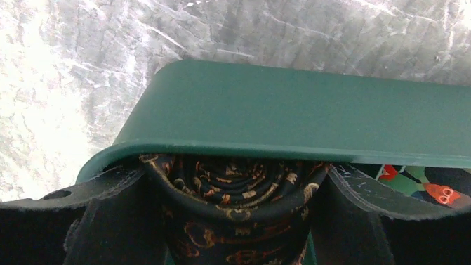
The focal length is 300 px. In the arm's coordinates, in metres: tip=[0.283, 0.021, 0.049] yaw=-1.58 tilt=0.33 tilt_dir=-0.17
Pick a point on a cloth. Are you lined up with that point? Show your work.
Cloth: at (236, 199)
Going straight down, the gripper lands at: (244, 142)
Offset right in the image ≈ -0.003 m
Offset up in the image ≈ 0.016 m, after correcting for the viewing angle (in raw pixels, the point is below the landing spot)
Image right, in the arm's axes = (cos(yaw), sin(yaw)) = (cos(-1.58), sin(-1.58)) = (-0.009, -1.000)
Image up, in the arm's axes = (-sin(yaw), cos(yaw)) = (1.000, -0.009)
Move = offset right × image right + offset up × image up = -0.003 × (-0.009, -1.000) + 0.016 × (1.000, -0.009) = (0.016, 0.003) m
Goal = tip + move = (0.283, 0.021) + (0.016, 0.003) = (0.299, 0.024) m
Distance to move = √(0.016² + 0.003²) = 0.016 m
Lined up (within 0.02 m)? 0.016 < 0.02, so yes
